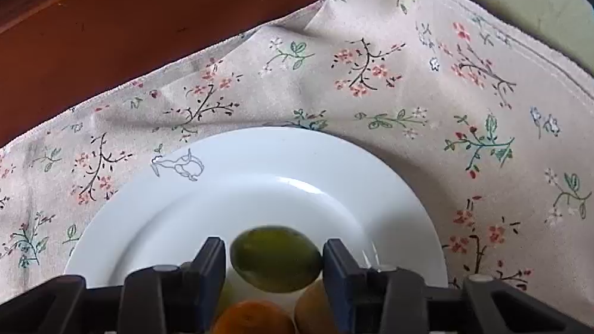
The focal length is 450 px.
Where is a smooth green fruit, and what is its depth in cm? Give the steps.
Pixel: (275, 258)
Edge pixels: (276, 225), (276, 293)
Size in pixels = 293 - 225 = 68 px
Real size ~ 2.2 cm
Distance = focal length * real size / size in pixels = 450 * 2.2 / 68 = 14.6 cm
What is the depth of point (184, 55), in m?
0.347
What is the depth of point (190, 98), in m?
0.329
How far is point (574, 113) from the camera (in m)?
0.146
